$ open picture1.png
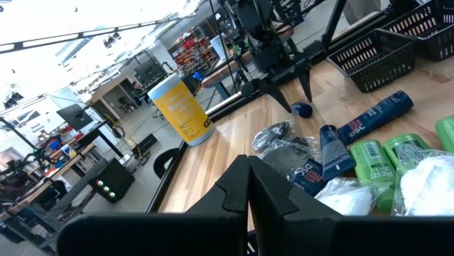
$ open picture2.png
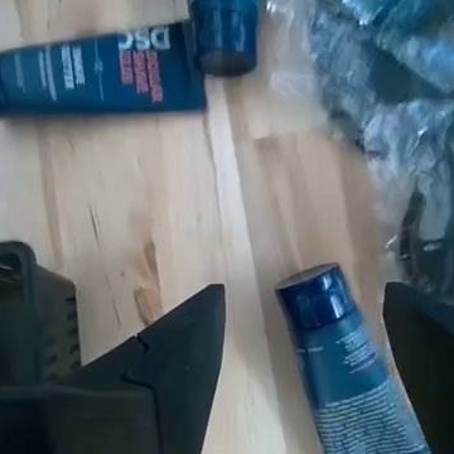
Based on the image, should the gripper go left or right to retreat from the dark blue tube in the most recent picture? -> right
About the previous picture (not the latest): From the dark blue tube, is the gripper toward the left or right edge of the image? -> left
